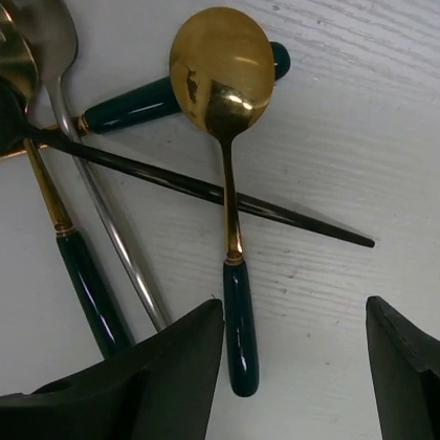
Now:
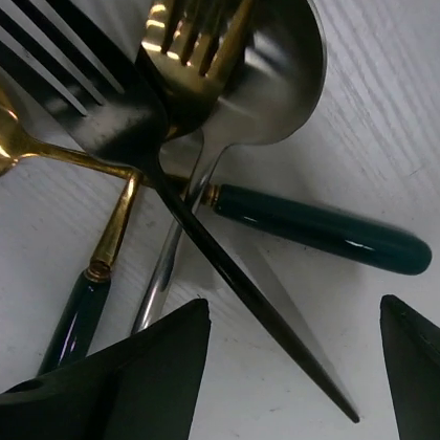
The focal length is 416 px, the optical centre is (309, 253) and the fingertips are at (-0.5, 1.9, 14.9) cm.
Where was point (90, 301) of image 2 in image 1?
[76, 251]
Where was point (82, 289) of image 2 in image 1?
[64, 245]
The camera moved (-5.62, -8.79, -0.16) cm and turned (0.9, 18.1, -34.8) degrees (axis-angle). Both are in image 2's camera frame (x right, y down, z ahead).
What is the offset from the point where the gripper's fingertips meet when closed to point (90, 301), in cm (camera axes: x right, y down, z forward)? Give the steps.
Same point in image 1: (76, 251)
Lens distortion: small
Corrected for the turn = (76, 251) rotated by (-0.9, -18.1, 34.8) degrees = (-73, 44)
Parallax in y = 44 - 301 = -257 px
Pixels from centre = 44 - 253 = -209 px
Depth = (focal length * move down - pixels from centre * move ahead) / parallax = (416 * (-8.79) - (-209) * (-0.16)) / (-257) = (-3656.64 - 33.44) / (-257) = -3690.08 / (-257) = 14.4 cm
Right of the camera = (x - centre x) * depth / focal length = (90 - 309) * 14.4 / 416 = -7.6 cm
Down from the camera = (y - centre y) * depth / focal length = (301 - 253) * 14.4 / 416 = 1.7 cm
From the fingertips = (right, down, depth) - fingertips = (-7.6, 1.7, 14.4) - (-0.5, 1.9, 14.9) = (-7.1, -0.2, -0.5) cm
Between the fingers? no
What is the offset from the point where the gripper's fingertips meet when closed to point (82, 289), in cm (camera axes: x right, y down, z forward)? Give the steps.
Same point in image 1: (64, 245)
Lens distortion: small
Corrected for the turn = (64, 245) rotated by (-0.9, -18.1, 34.8) degrees = (-84, 28)
Parallax in y = 28 - 289 = -261 px
Pixels from centre = 28 - 253 = -225 px
Depth = (focal length * move down - pixels from centre * move ahead) / parallax = (416 * (-8.79) - (-225) * (-0.16)) / (-261) = (-3656.64 - 36) / (-261) = -3692.64 / (-261) = 14.1 cm
Right of the camera = (x - centre x) * depth / focal length = (82 - 309) * 14.1 / 416 = -7.7 cm
Down from the camera = (y - centre y) * depth / focal length = (289 - 253) * 14.1 / 416 = 1.2 cm
From the fingertips = (right, down, depth) - fingertips = (-7.7, 1.2, 14.1) - (-0.5, 1.9, 14.9) = (-7.2, -0.7, -0.8) cm
Between the fingers? no
